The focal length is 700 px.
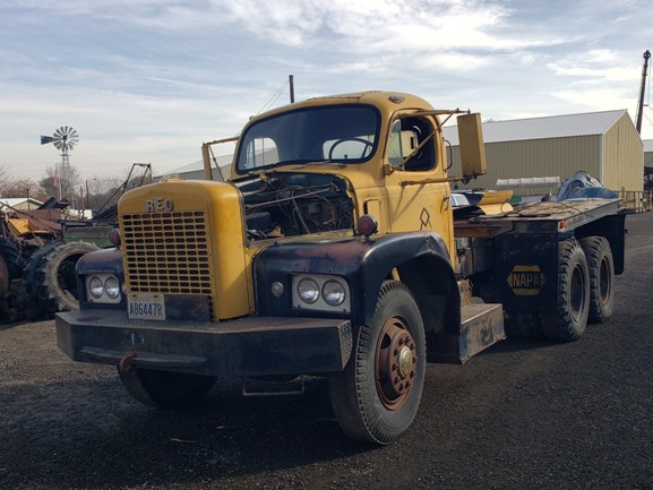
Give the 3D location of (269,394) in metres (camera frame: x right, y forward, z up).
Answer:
(-0.36, 4.45, -0.96)

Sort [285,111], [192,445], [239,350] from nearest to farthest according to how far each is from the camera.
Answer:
[239,350]
[192,445]
[285,111]

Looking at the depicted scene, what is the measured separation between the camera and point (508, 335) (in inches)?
317

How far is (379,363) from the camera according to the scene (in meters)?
4.53

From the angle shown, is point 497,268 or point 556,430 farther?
point 497,268

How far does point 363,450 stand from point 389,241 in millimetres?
1377

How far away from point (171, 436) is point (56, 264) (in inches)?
235

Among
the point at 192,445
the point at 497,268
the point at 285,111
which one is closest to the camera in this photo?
the point at 192,445

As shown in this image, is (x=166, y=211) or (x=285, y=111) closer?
(x=166, y=211)

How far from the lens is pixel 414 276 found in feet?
17.4

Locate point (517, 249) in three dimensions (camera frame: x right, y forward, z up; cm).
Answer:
(208, 762, -5)

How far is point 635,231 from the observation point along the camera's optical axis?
2415 cm

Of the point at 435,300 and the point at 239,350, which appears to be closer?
the point at 239,350

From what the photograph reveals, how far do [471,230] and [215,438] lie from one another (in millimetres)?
3739

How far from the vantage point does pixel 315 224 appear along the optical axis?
17.2ft

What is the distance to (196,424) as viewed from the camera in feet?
17.1

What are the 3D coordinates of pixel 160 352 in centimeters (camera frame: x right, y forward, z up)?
(-102, 423, -66)

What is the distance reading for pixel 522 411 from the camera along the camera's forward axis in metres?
5.27

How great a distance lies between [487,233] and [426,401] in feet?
7.85

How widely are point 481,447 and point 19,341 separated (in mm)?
6841

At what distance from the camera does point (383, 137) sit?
17.8 ft

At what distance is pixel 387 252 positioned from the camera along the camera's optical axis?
439 cm

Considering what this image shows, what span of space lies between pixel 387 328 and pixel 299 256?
82 cm
